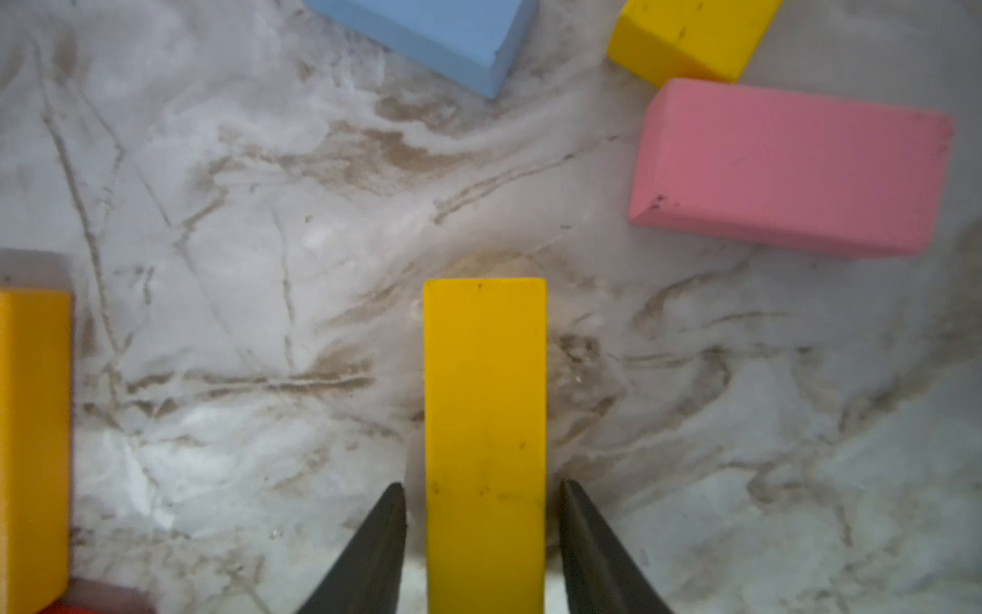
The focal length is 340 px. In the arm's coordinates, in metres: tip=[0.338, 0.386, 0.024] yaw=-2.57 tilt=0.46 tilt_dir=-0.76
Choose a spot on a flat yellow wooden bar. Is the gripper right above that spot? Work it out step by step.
Flat yellow wooden bar: pixel (484, 382)
Where the gripper would land: (485, 501)
Offset right in the picture: about 0.001 m
Offset up in the picture: about 0.034 m
Picture right, in the arm's axes = (cos(yaw), sin(yaw)) = (cos(-2.57), sin(-2.57)) = (-0.841, -0.541)
Picture up, in the arm's axes = (-sin(yaw), cos(yaw)) = (0.541, -0.841)
Move = offset right * picture right + offset up * picture up = 0.001 * (-0.841, -0.541) + 0.034 * (0.541, -0.841) = (0.018, -0.029) m
Target = tip + move = (0.338, 0.386) + (0.018, -0.029) = (0.356, 0.357) m
Distance to move = sqrt(0.018^2 + (-0.029)^2) = 0.034 m
Lined up (within 0.02 m)? 0.034 >= 0.02, so no
